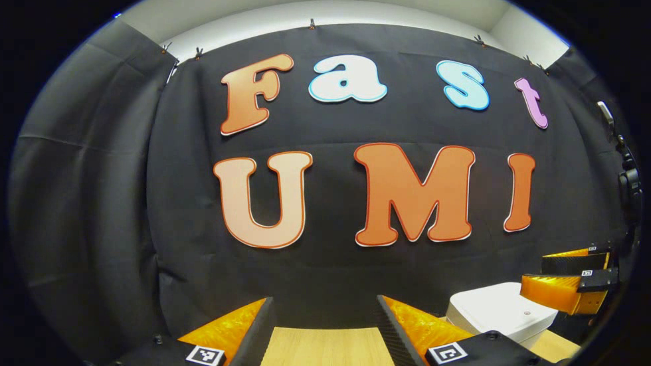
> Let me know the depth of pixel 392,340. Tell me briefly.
The camera is separated from pixel 392,340 by 8.1 centimeters.
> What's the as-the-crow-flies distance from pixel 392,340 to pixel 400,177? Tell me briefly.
Measured point to point, pixel 392,340 and pixel 400,177 are 48.2 centimeters apart.
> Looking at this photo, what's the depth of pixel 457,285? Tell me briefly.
Along the camera's viewing axis, pixel 457,285 is 49.7 centimeters out.
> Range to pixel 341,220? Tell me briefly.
The z-distance from the camera to pixel 341,220 is 56.4 centimeters.
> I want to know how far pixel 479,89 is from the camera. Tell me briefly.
The depth of pixel 479,89 is 49.3 centimeters.
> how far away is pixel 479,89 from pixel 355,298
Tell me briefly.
A straight line from pixel 355,298 to pixel 479,89 would be 86.6 centimeters long.
